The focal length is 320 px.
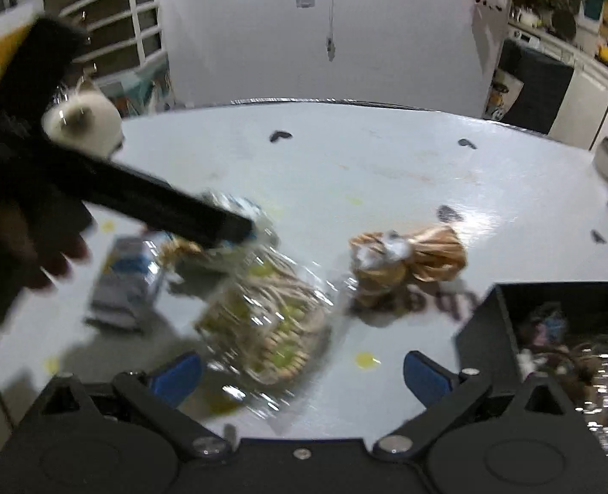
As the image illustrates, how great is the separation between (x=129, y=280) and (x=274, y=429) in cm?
16.3

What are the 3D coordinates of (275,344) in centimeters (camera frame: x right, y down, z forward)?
(-1.6, 5.5, 17.6)

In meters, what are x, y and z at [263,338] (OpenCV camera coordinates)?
(-0.023, 0.053, 0.177)

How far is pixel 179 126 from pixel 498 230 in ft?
1.443

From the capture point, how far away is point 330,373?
0.645ft

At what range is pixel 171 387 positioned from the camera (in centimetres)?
9.5

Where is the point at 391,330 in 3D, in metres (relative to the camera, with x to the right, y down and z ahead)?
(0.063, 0.059, 0.215)

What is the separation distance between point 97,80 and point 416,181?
927 millimetres

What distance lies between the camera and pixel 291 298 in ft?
0.627

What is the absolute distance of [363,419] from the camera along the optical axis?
0.175 metres

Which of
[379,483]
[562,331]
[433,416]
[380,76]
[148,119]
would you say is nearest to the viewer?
[379,483]

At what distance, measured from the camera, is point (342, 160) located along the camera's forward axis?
35.2 centimetres

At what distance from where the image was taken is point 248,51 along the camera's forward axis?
0.902 metres

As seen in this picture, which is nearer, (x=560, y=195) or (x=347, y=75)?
(x=560, y=195)

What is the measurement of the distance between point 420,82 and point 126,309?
1.099 meters

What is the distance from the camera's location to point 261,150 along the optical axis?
36.9 centimetres

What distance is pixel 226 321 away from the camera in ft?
0.604

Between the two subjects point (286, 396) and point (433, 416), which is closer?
point (433, 416)

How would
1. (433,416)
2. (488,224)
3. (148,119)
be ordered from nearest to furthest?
(433,416) < (488,224) < (148,119)

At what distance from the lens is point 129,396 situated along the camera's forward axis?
66 millimetres

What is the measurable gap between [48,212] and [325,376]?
7.55 inches

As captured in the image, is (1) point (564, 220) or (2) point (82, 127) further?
(2) point (82, 127)

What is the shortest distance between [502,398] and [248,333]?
141mm
